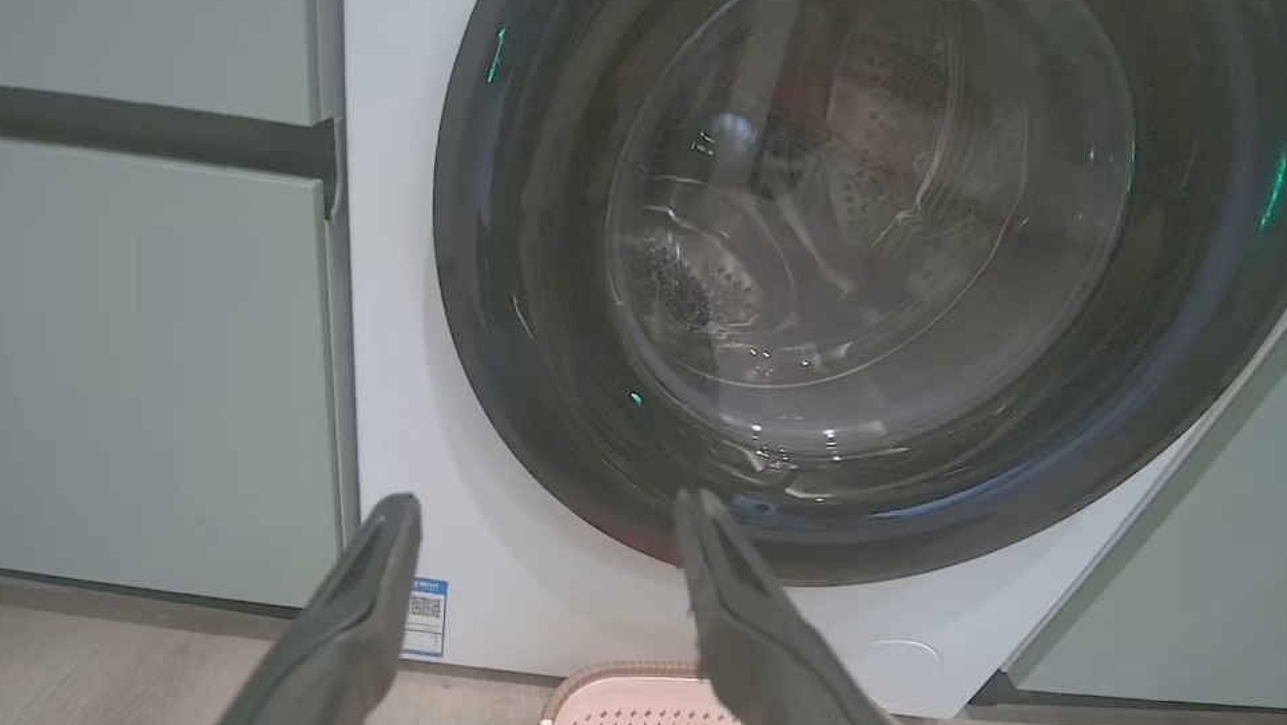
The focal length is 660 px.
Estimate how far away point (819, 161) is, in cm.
39.2
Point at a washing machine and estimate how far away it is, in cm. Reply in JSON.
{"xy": [839, 245], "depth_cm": 42.3}
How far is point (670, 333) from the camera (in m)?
0.459
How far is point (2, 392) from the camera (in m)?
0.485
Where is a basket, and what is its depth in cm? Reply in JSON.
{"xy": [638, 716], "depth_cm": 55.7}
